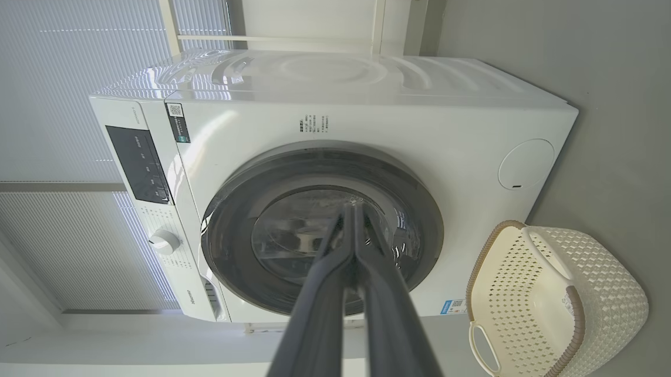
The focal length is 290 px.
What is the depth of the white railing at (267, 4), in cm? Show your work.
Real span ~ 76.3 cm
Opposite edges: (159, 4), (384, 4)
Apparent span = 384 - 159 = 225 px
Distance from the camera = focal length * real span / apparent span = 290 * 76.3 / 225 = 98.3 cm
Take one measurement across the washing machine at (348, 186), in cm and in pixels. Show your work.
Real span ~ 75.9 cm
Opposite edges: (126, 186), (541, 186)
Apparent span = 541 - 126 = 415 px
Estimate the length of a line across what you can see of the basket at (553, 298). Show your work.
Real span ~ 29.6 cm
Opposite edges: (466, 297), (647, 301)
Apparent span = sqrt((647 - 466)**2 + (301 - 297)**2) = 181 px
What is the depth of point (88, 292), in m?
1.725
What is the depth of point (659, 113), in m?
0.351
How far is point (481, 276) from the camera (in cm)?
57.9
